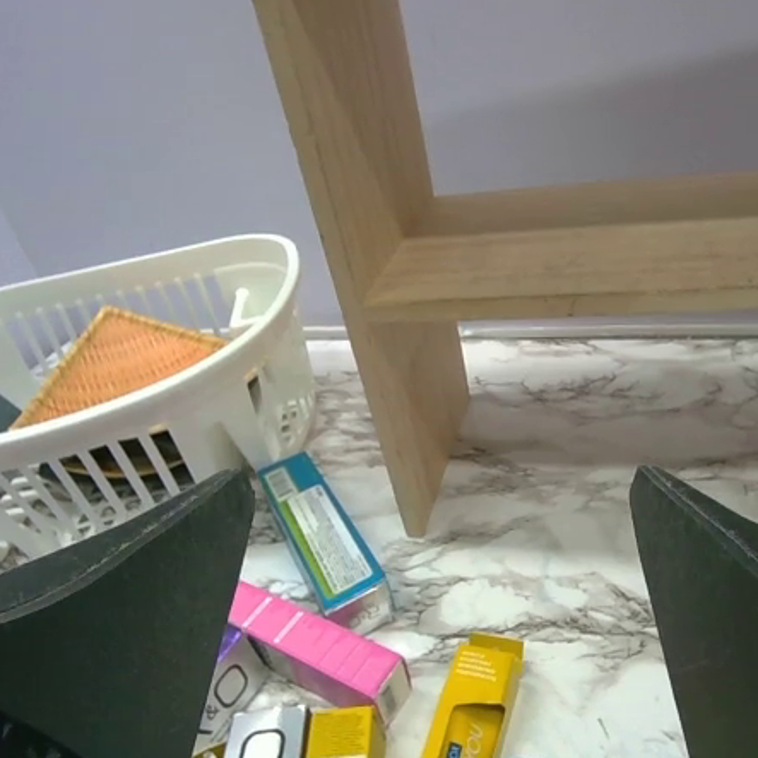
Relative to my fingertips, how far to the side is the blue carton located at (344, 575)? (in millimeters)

left 78

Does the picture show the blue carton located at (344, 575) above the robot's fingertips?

no

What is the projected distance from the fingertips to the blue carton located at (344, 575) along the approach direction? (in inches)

5.0

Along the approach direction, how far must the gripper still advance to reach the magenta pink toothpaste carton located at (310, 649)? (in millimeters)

74

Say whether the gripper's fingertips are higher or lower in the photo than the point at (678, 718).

higher

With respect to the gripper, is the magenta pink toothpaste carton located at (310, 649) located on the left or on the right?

left

